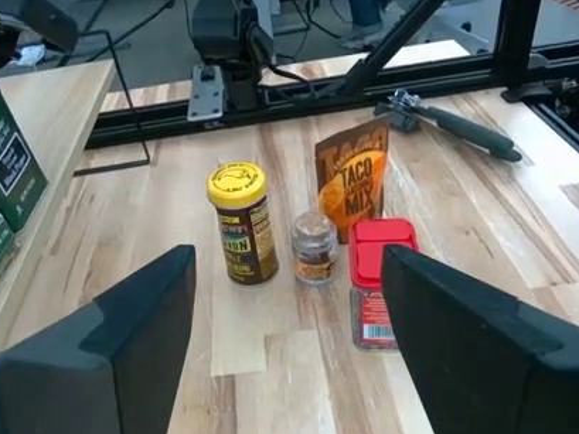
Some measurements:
**Question:** If I pad the canvas so the red paprika tin at (381,232) ends up centred, which side needs the extra padding, right or left?
**Answer:** right

**Question:** If you read the photo like a line of Hebrew text, does the red paprika tin at (381,232) come after or before the middle?
**Answer:** before

